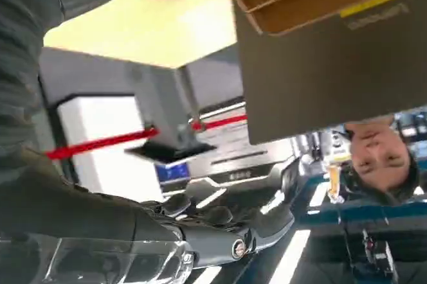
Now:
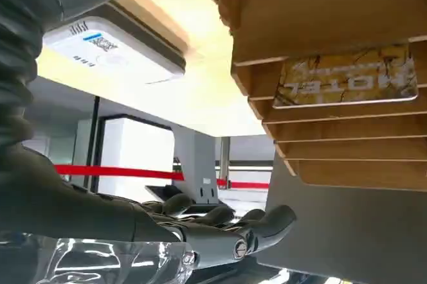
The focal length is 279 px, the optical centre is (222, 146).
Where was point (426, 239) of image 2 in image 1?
[395, 63]
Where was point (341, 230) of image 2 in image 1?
[319, 87]
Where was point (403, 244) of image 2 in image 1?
[376, 75]
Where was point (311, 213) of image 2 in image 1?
[288, 82]
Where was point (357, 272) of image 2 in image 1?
[343, 114]
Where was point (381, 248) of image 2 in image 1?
[359, 87]
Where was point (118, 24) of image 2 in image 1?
out of view
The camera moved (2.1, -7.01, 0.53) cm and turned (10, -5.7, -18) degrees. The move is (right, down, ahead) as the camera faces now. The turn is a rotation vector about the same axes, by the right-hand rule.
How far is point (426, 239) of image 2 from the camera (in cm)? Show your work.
Match in image 1: (395, 63)
Lens distortion: small
With the camera's turn undone = (395, 63) rotated by (-10, 5.7, 18) degrees = (443, 173)
Parallax in y = 173 - 239 = -66 px
Pixels from centre = 173 - 146 = 27 px
Depth = (focal length * move down - pixels from centre * move ahead) / parallax = (279 * (-7.01) - 27 * 0.53) / (-66) = (-1955.79 - 14.31) / (-66) = -1970.1 / (-66) = 29.8 cm
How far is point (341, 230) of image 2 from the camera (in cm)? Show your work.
Match in image 1: (319, 87)
Lens distortion: small
With the camera's turn undone = (319, 87) rotated by (-10, 5.7, 18) degrees = (356, 172)
Parallax in y = 172 - 230 = -58 px
Pixels from centre = 172 - 146 = 26 px
Depth = (focal length * move down - pixels from centre * move ahead) / parallax = (279 * (-7.01) - 26 * 0.53) / (-58) = (-1955.79 - 13.78) / (-58) = -1969.57 / (-58) = 34.0 cm
